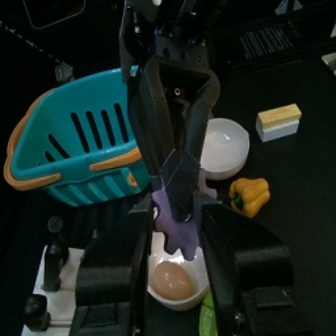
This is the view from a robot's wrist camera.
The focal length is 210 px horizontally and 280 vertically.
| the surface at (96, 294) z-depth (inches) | 2.7 |
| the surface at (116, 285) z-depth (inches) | 2.7 |
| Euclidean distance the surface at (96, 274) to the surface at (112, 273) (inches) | 0.2 |
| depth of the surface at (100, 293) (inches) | 2.7 |
